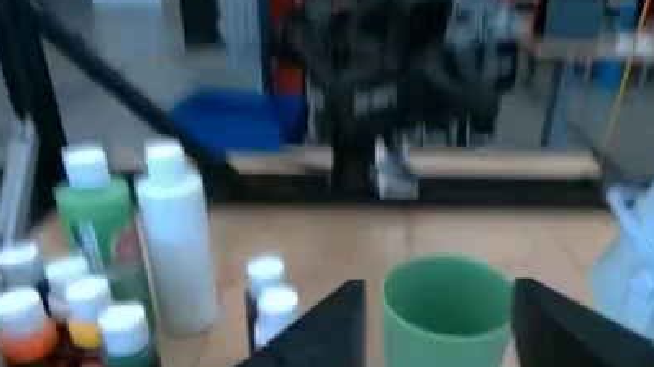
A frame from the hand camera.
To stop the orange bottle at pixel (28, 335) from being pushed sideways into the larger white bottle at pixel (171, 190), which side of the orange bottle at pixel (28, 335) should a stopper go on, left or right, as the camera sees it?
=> right
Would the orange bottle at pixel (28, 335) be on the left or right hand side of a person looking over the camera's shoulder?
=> left
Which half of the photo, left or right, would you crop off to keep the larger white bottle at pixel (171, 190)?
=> right
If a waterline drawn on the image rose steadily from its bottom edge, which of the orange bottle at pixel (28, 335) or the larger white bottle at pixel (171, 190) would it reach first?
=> the orange bottle
